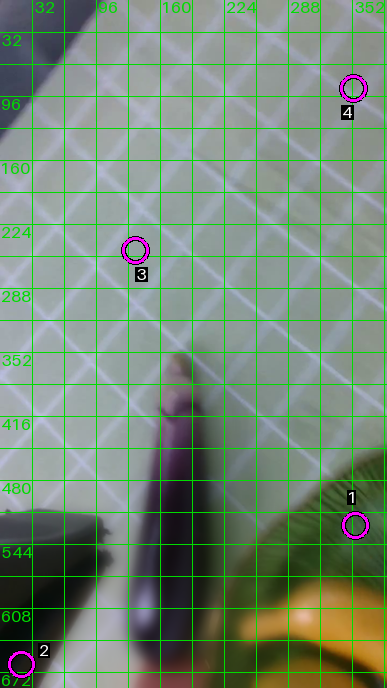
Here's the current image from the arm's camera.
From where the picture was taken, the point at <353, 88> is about 31.3 centimetres away.
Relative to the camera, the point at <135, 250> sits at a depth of 31.7 centimetres.
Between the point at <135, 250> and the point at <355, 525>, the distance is 21.3 centimetres.
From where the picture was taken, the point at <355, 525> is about 27.9 centimetres away.
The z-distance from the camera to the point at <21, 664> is 7.7 centimetres.
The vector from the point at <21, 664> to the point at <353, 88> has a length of 34.8 centimetres.
